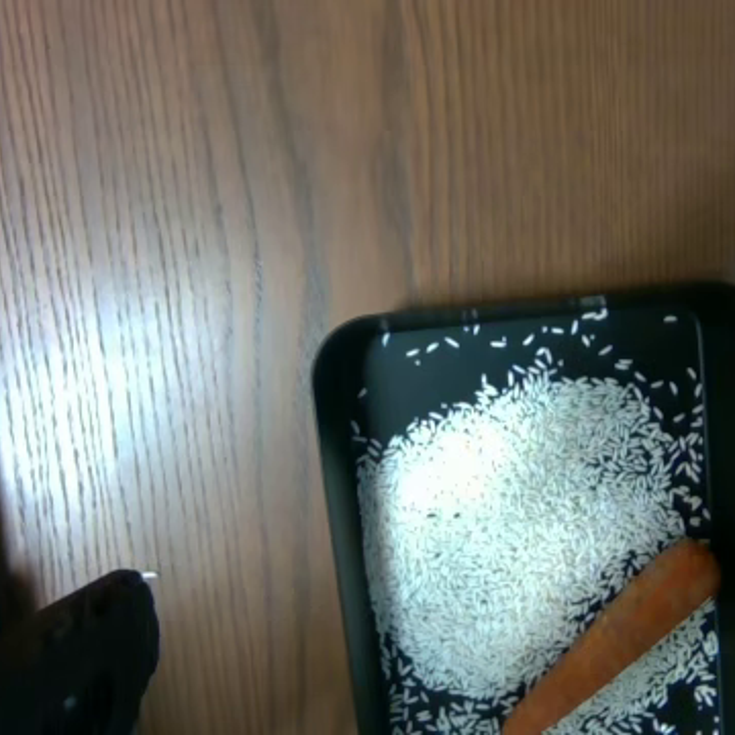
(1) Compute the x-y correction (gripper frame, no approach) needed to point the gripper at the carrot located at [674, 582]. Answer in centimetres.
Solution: 9.6 cm right, then 14.7 cm down.
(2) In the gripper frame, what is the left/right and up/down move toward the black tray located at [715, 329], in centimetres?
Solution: 11.5 cm right, then 4.5 cm down.
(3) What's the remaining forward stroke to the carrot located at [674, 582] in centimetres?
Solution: 15.7 cm.
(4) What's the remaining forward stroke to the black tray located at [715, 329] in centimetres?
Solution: 21.0 cm.
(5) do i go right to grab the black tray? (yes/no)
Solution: Yes.
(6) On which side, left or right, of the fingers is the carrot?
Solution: Right.
